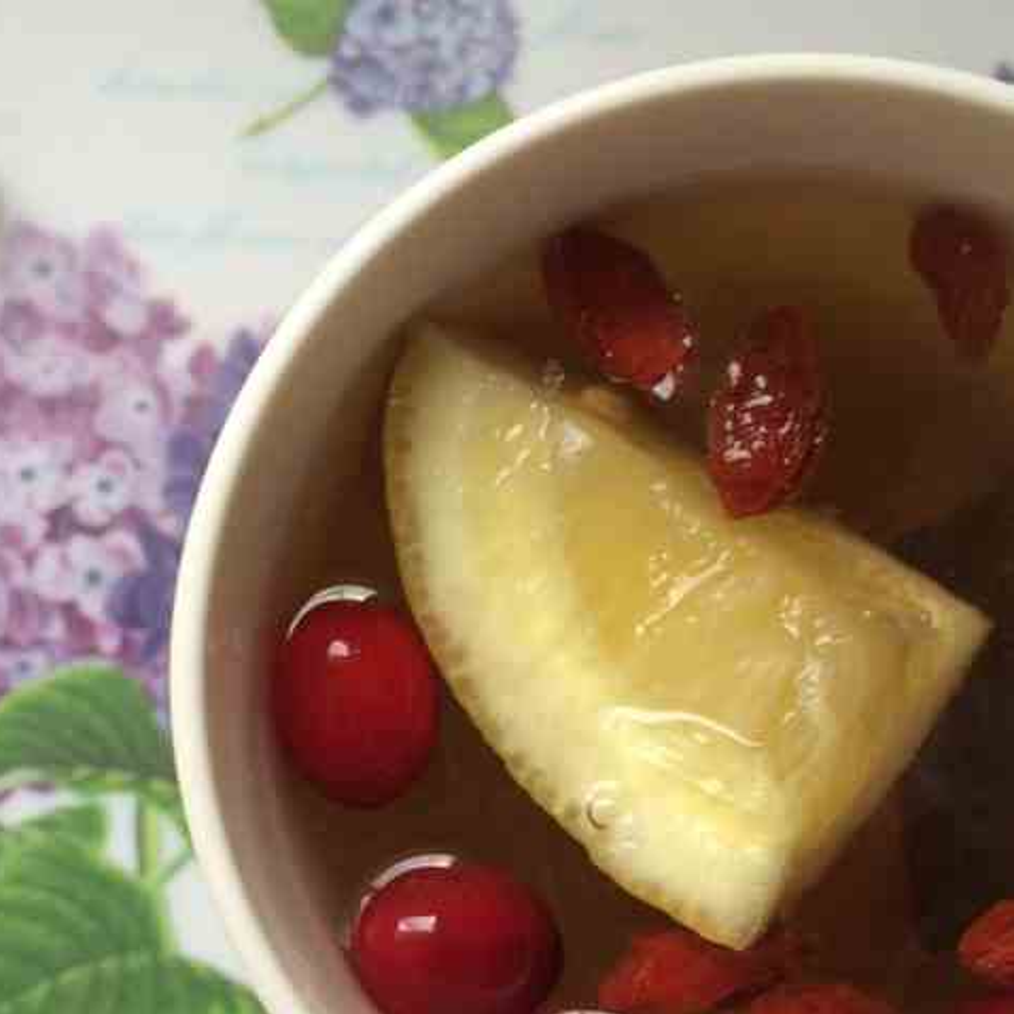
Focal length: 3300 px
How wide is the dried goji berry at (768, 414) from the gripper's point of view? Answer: roughly 0.9 centimetres
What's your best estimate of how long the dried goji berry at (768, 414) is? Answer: Around 1.5 centimetres long.
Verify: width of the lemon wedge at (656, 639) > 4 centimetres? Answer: no
